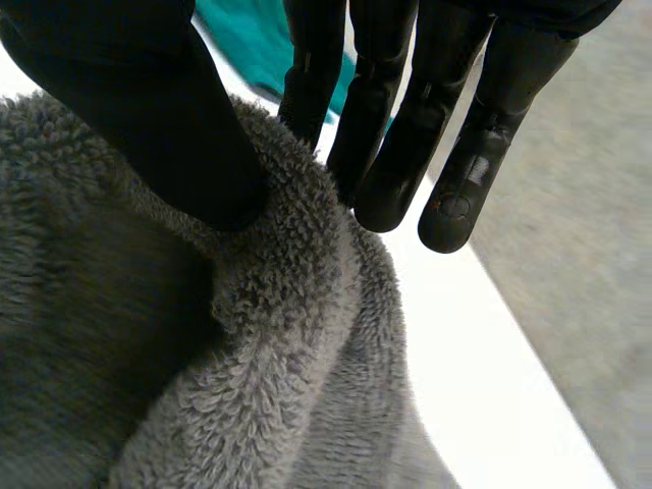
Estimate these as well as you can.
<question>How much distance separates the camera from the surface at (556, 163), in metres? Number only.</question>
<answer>0.656</answer>
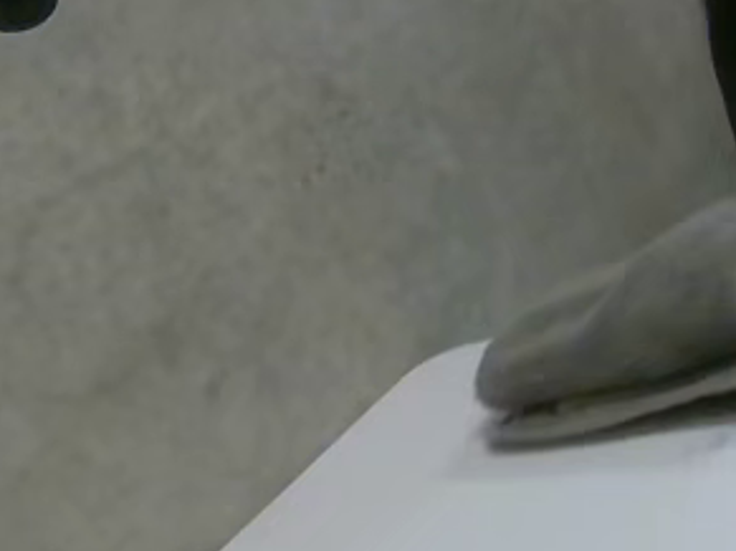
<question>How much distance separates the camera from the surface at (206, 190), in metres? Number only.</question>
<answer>0.839</answer>
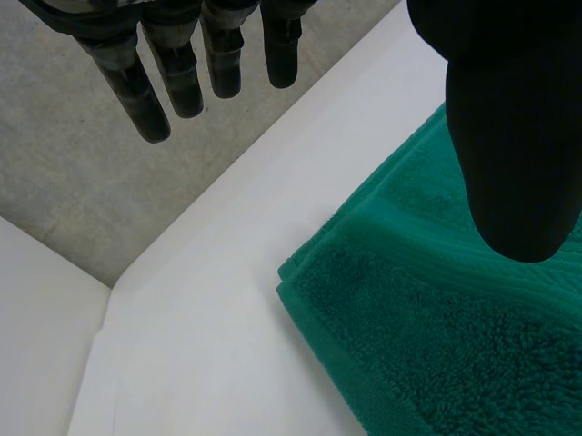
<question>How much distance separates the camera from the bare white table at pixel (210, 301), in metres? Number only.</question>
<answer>0.339</answer>
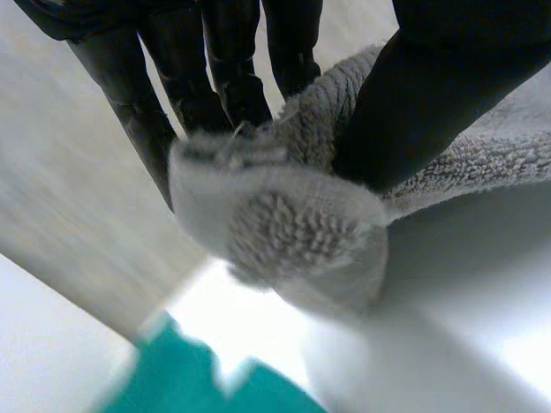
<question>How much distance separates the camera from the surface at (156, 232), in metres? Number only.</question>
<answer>0.613</answer>
